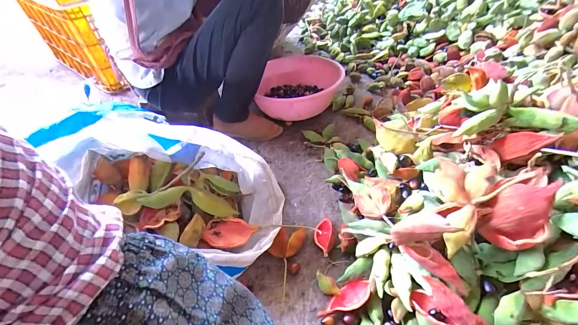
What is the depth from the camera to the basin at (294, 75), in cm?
87.7
